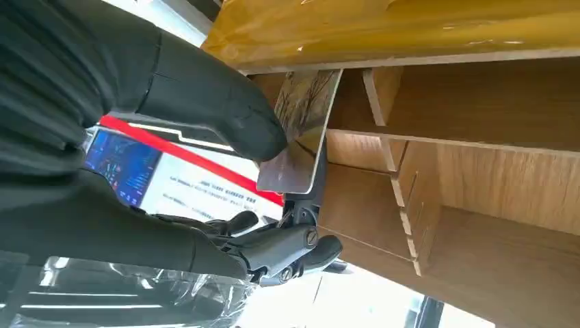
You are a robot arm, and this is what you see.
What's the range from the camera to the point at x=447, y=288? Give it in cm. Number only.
20.9
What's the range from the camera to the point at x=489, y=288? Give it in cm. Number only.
19.6
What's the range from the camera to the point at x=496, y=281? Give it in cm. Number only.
19.6
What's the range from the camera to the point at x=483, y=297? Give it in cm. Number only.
19.6
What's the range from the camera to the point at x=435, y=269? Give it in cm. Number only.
21.8
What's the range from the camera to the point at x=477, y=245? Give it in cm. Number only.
21.0
